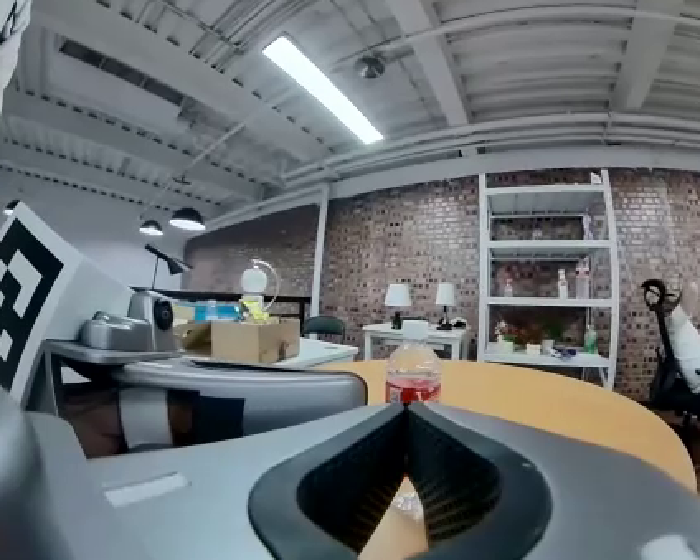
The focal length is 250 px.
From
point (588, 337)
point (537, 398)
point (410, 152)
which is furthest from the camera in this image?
point (410, 152)

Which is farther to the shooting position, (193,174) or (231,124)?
(193,174)

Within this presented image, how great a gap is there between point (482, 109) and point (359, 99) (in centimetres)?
129.4

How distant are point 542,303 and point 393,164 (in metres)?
2.372

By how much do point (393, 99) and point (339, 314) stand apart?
8.317 feet

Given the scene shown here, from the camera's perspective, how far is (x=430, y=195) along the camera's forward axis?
2.593 metres

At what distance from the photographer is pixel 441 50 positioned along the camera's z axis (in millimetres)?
1202

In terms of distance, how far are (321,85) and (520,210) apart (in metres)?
1.937

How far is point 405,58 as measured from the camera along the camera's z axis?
163.3 centimetres

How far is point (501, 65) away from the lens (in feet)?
4.695

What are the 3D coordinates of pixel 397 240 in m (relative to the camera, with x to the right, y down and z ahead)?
(0.532, -0.460, 2.787)

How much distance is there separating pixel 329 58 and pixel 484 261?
2.165 meters

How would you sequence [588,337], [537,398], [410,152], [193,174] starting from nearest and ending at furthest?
[537,398], [588,337], [410,152], [193,174]

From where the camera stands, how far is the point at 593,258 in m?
1.522

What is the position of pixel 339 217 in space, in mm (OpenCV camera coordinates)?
(-159, -851, 3352)

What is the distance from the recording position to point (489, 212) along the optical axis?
1.977 metres

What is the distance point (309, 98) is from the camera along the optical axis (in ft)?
7.490

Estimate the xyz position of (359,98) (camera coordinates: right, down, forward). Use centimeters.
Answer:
(1.9, -184.6, 221.7)

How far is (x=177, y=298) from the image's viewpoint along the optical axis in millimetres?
2255

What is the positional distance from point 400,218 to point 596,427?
2700mm

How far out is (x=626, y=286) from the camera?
1.335 m

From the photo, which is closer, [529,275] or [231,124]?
[529,275]

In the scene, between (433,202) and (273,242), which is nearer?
(433,202)
